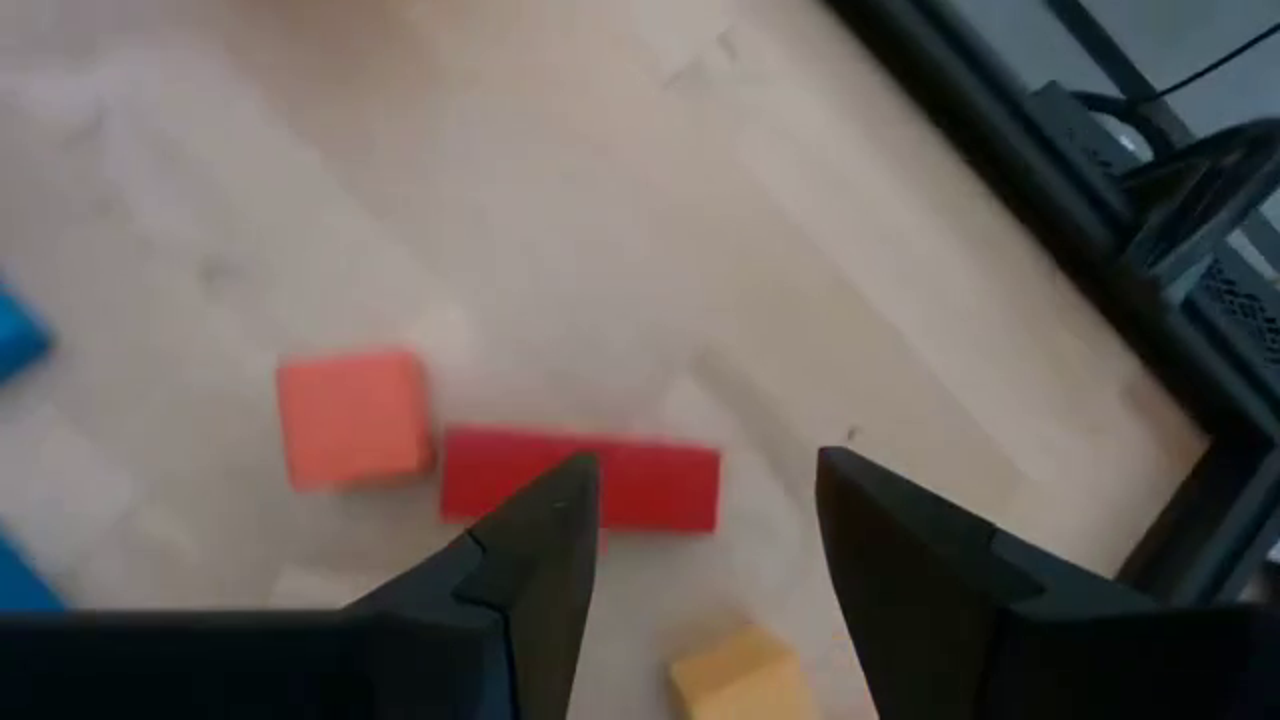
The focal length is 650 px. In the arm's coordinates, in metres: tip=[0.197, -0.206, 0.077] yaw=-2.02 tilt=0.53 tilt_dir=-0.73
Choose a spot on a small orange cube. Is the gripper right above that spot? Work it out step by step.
Small orange cube: pixel (353, 397)
Where the gripper would land: (638, 470)
Gap right in the picture: about -0.072 m
Gap up in the picture: about 0.018 m
Picture right, in the arm's axes = (cos(yaw), sin(yaw)) = (cos(-2.02), sin(-2.02)) = (-0.434, -0.901)
Picture up, in the arm's axes = (-sin(yaw), cos(yaw)) = (0.901, -0.434)
Move = gap right * picture right + gap up * picture up = -0.072 * (-0.434, -0.901) + 0.018 * (0.901, -0.434) = (0.047, 0.057) m
Target = tip + move = (0.197, -0.206) + (0.047, 0.057) = (0.244, -0.149) m
Length of the move = sqrt(0.047^2 + 0.057^2) = 0.074 m
Lined up (within 0.02 m)? 0.074 >= 0.02, so no
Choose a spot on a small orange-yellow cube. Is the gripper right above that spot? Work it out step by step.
Small orange-yellow cube: pixel (741, 681)
Where the gripper would land: (638, 470)
Gap right in the picture: about 0.026 m
Gap up in the picture: about -0.055 m
Picture right, in the arm's axes = (cos(yaw), sin(yaw)) = (cos(-2.02), sin(-2.02)) = (-0.434, -0.901)
Picture up, in the arm's axes = (-sin(yaw), cos(yaw)) = (0.901, -0.434)
Move = gap right * picture right + gap up * picture up = 0.026 * (-0.434, -0.901) + (-0.055) * (0.901, -0.434) = (-0.061, 0.000) m
Target = tip + move = (0.197, -0.206) + (-0.061, 0.000) = (0.136, -0.206) m
Length of the move = sqrt((-0.061)^2 + 0.000^2) = 0.061 m
Lined up (within 0.02 m)? 0.061 >= 0.02, so no
